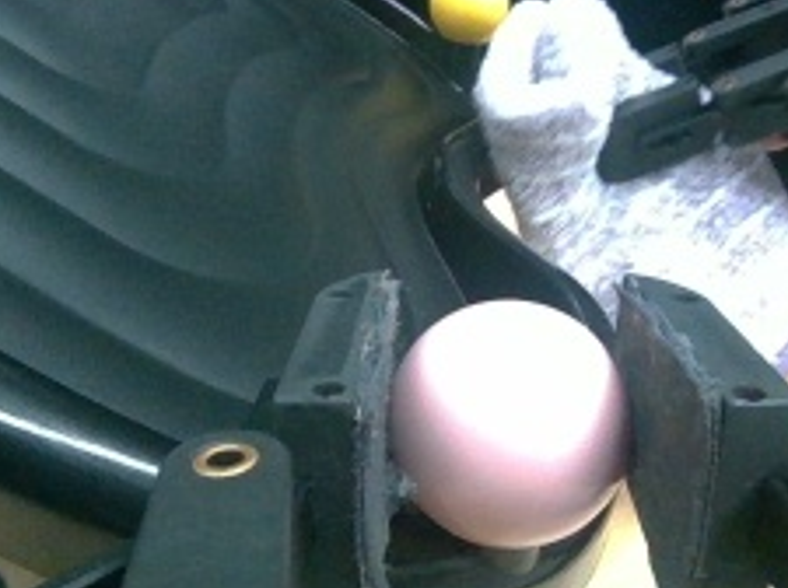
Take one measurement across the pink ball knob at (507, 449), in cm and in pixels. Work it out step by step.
Real size ≈ 3.3 cm
Opposite edges: (507, 302), (507, 547)
Size in the image = 547 - 302 = 245 px
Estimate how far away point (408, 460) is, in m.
0.097
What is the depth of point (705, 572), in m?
0.078
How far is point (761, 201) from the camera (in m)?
0.243
